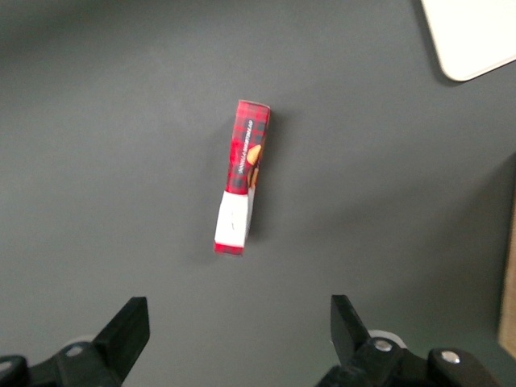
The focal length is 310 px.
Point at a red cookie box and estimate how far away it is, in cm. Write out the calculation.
Position in the image: (242, 176)
Edge pixels: (226, 253), (255, 102)
Size in pixels = sqrt((255 - 226)^2 + (253 - 102)^2) = 154 px
Physical size ≈ 20.4 cm
Distance from the camera = focal length * physical size / size in pixels = 310 * 20.4 / 154 = 41.1 cm
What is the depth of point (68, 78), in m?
0.482
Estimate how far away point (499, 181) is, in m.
0.501
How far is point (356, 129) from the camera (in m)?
0.488
